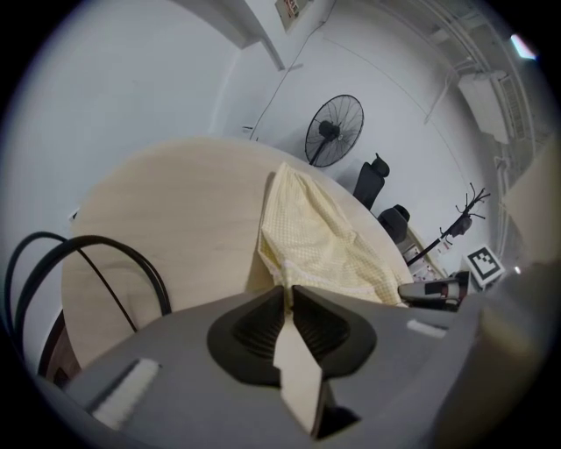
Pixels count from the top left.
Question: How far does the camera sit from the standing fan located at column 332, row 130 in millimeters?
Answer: Approximately 1091 millimetres.

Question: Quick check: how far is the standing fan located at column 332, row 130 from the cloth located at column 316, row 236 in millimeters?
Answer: Approximately 1309 millimetres.

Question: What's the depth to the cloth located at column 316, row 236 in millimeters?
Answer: Approximately 253 millimetres.

